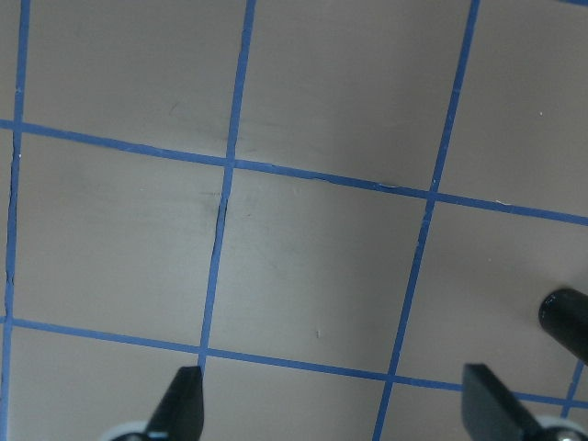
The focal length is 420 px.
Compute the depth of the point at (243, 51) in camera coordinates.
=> 47cm
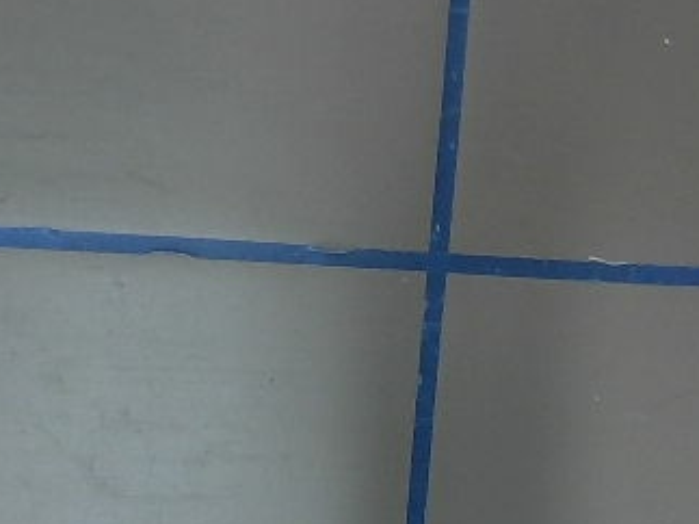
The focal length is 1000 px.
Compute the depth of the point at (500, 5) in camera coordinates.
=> 49cm
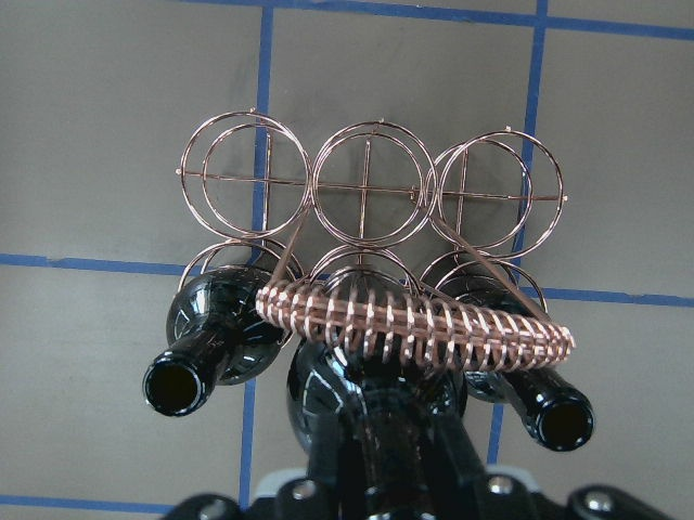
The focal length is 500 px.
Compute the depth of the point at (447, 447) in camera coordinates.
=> 14cm
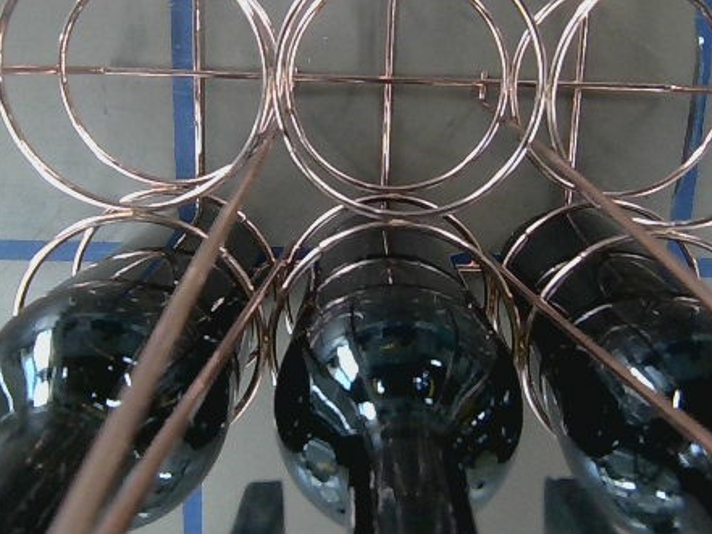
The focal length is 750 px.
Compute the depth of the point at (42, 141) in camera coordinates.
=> 35cm
